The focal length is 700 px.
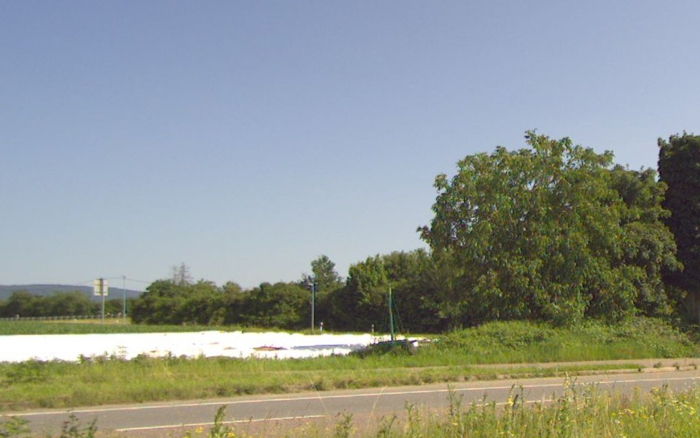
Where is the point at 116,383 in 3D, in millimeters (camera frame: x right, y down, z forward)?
(-4786, 3346, 15548)

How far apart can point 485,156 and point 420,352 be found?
14.3 m

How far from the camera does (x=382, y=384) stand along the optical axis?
16.3 m

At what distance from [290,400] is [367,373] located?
5413 millimetres

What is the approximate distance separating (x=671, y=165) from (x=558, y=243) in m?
12.6

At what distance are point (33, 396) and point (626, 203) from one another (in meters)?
26.2

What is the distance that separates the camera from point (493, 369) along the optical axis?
20.3 meters

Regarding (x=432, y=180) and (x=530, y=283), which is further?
(x=432, y=180)

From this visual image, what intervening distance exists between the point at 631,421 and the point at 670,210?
42006 mm

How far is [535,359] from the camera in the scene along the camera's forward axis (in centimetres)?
2420

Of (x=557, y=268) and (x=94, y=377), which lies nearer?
(x=94, y=377)

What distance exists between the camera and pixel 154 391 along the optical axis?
51.1 feet

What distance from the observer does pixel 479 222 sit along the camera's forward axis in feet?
103

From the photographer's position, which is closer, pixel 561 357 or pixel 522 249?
pixel 561 357

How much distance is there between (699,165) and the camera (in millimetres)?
39439

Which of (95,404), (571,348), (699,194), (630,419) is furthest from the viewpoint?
(699,194)

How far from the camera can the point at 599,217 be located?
1271 inches

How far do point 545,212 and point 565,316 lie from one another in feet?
24.3

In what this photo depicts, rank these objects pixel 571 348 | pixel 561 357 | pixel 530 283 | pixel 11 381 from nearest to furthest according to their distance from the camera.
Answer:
pixel 11 381 → pixel 561 357 → pixel 571 348 → pixel 530 283

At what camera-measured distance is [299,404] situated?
1228 cm

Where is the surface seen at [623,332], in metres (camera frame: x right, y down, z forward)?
(12.23, 4.80, 29.93)

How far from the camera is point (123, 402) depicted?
13.6 meters

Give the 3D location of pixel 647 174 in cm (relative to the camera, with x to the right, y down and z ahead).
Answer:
(1579, -241, 3592)
